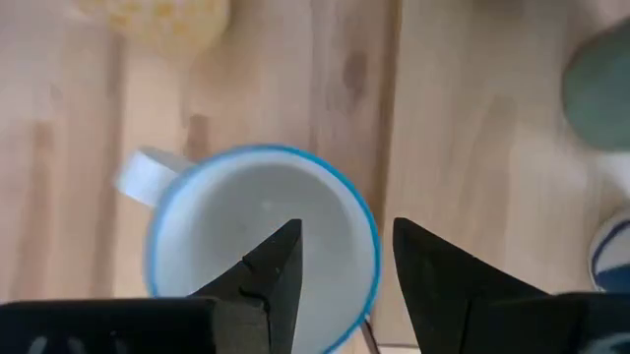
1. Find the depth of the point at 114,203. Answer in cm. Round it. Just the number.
22
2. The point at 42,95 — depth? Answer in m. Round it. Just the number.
0.21
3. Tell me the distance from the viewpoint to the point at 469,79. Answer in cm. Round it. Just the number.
18
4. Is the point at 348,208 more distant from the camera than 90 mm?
yes
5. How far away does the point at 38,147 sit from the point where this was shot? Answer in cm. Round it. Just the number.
21
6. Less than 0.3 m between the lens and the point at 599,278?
yes
